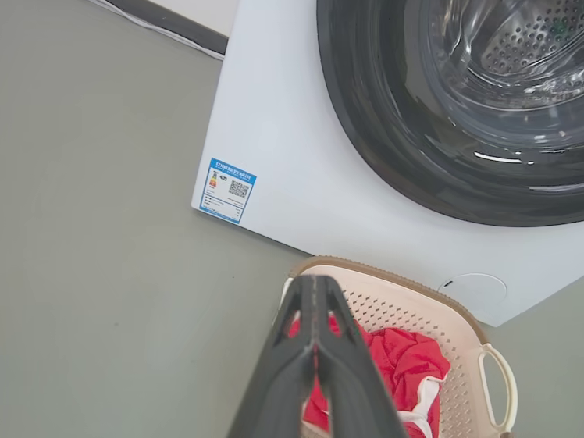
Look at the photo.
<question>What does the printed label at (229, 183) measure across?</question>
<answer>2.8 in or so.</answer>
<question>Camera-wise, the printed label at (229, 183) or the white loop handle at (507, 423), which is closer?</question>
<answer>Going with the white loop handle.</answer>
